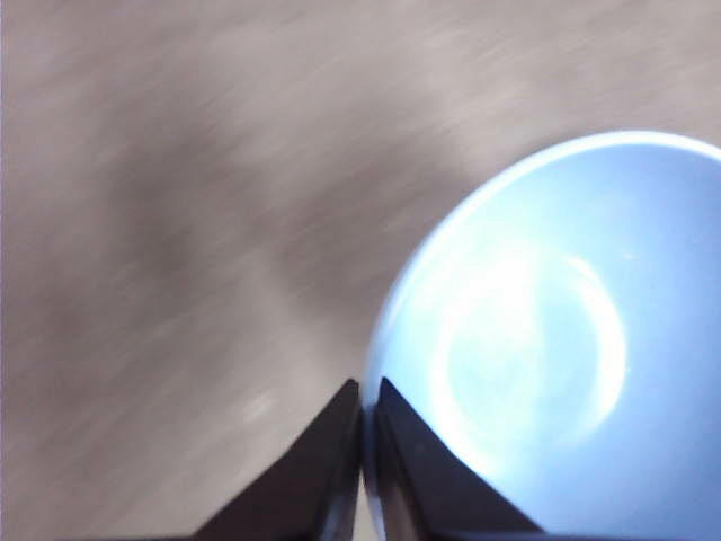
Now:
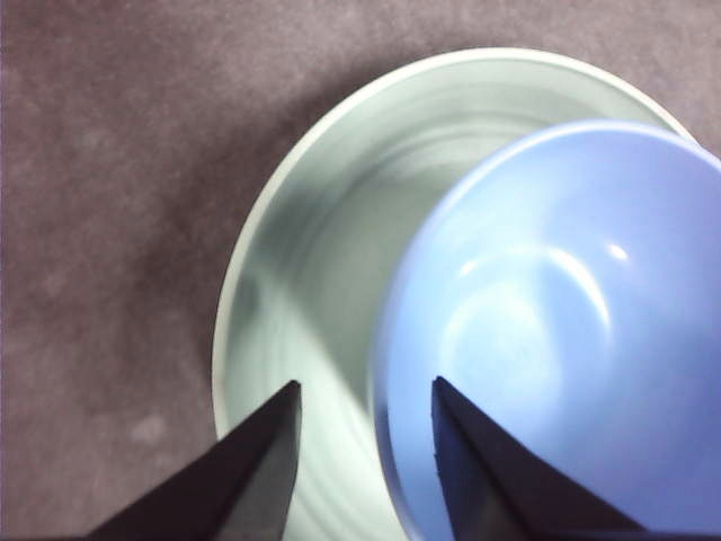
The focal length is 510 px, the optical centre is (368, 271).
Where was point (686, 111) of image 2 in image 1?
out of view
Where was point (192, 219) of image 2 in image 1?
hidden
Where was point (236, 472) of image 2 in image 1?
on the gripper
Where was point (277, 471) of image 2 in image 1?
on the gripper
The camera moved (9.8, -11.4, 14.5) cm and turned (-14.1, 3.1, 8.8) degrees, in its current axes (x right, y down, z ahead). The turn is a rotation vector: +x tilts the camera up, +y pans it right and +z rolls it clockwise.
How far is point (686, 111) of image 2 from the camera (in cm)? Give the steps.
Match in image 1: out of view, so can't triangulate
Estimated depth ~ 22.1 cm
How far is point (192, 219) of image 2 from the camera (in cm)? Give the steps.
Match in image 1: hidden, so can't triangulate
Estimated depth ~ 16.4 cm
